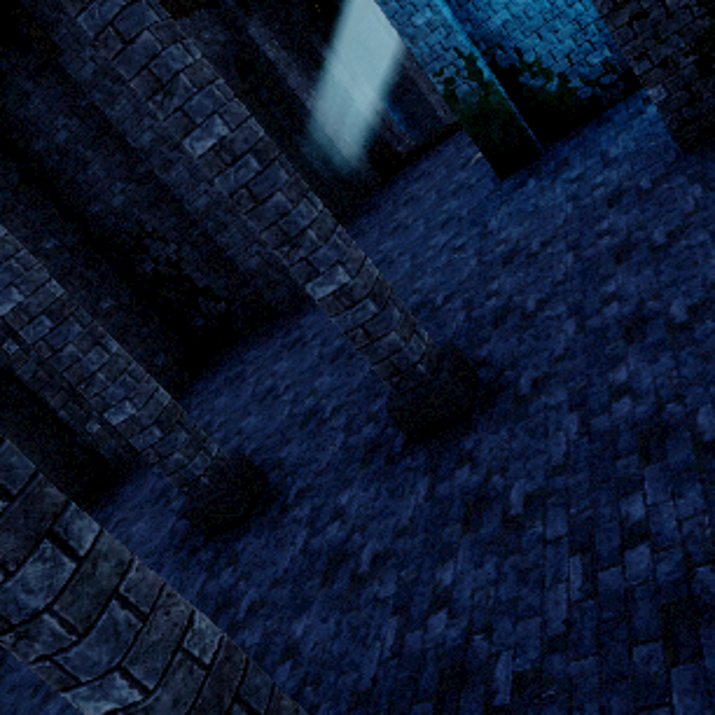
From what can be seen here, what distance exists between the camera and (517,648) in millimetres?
4638

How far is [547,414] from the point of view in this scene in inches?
248

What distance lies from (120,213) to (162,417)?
26.0ft

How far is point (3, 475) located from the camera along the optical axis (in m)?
3.31

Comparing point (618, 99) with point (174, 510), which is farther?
point (618, 99)

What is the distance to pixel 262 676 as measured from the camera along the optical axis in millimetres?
3945

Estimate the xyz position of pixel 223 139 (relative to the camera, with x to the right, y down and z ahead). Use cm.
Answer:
(-112, -184, 617)

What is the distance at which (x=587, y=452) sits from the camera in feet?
18.3

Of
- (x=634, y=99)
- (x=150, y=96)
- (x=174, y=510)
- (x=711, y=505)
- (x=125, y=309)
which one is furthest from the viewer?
(x=125, y=309)

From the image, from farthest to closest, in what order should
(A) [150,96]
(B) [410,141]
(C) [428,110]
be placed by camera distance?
(C) [428,110]
(B) [410,141]
(A) [150,96]

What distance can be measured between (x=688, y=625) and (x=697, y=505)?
81 centimetres

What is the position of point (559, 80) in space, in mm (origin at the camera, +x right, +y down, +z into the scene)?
(3240, -4453, 11594)

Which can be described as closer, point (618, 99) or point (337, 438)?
point (337, 438)

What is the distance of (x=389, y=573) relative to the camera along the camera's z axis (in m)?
6.10

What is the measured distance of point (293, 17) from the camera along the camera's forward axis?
20166 mm

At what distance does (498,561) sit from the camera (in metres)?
5.34

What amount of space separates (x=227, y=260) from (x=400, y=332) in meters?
8.81

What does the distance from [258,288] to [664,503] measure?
36.5 ft

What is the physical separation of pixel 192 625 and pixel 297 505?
4410 millimetres

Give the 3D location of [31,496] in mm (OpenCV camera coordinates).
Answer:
(-1421, 596, 3370)

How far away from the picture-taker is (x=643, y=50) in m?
7.96

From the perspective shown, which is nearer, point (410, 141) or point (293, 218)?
point (293, 218)

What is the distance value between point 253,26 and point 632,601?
17162 mm
